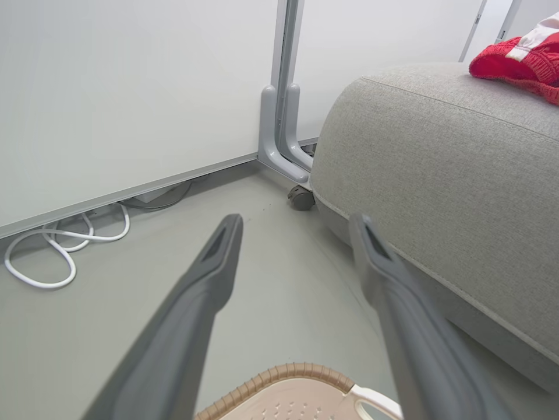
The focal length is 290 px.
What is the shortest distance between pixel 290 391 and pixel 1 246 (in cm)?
57.3

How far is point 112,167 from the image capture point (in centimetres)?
51.2

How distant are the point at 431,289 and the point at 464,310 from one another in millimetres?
48

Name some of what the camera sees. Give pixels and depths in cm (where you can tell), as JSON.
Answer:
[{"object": "grey seat", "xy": [485, 192], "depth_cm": 29.8}, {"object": "grey wheeled leg", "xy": [268, 134], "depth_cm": 70.8}, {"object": "looped white cable", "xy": [48, 256]}]

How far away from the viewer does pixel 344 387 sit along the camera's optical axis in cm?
23.7

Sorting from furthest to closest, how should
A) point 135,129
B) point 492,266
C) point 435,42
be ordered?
point 435,42, point 135,129, point 492,266

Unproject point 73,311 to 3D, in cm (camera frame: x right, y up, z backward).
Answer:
(-30.4, -15.0, -44.1)

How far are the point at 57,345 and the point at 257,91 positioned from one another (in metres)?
0.558

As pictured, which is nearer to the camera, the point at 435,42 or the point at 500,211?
the point at 500,211

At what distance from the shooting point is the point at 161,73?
479 millimetres

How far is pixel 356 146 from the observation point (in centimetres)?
41.7

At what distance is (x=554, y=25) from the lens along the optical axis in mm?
305

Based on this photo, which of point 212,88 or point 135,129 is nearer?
point 135,129

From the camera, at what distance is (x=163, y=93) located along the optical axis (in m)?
0.500

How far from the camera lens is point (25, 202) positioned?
45.1 cm

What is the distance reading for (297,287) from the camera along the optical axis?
0.503 m

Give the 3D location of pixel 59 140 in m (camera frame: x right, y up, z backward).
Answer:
(-0.327, 0.103, -0.438)

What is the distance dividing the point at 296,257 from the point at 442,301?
0.264 meters
